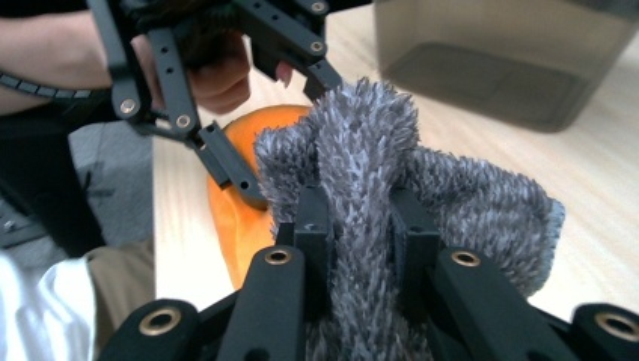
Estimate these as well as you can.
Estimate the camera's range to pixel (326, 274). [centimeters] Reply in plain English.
The camera is separated from pixel (326, 274) by 7.3 cm.
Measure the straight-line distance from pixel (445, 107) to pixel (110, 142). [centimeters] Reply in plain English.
The 3D distance between pixel (445, 107) and pixel (110, 142) comes to 162.7 cm.
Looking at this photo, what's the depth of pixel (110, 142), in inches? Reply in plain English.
In this image, the depth of pixel (110, 142) is roughly 59.9 in.
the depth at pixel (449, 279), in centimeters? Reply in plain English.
The z-distance from the camera to pixel (449, 279) is 6.2 cm.
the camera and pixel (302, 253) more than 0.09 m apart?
no
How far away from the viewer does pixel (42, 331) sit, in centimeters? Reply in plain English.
Looking through the camera, pixel (42, 331) is about 26.0 cm away.
